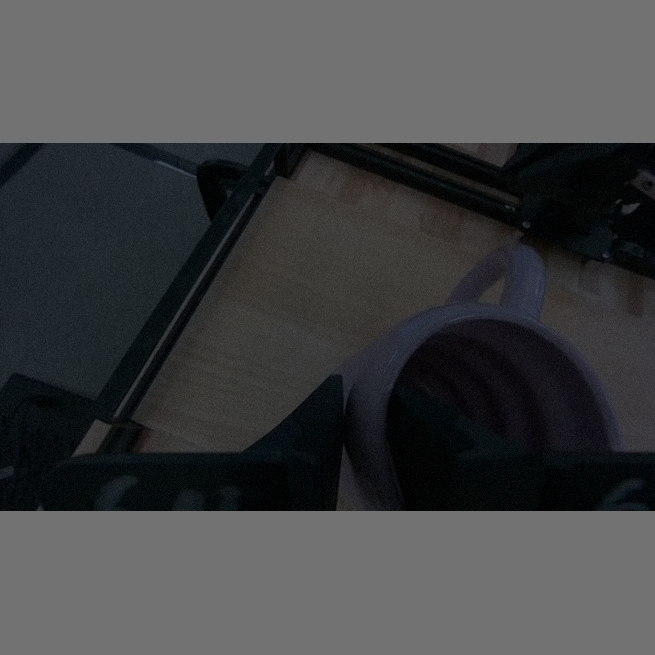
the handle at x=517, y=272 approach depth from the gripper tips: 21 mm
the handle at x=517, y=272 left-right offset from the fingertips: Right by 56 mm
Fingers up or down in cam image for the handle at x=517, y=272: Up
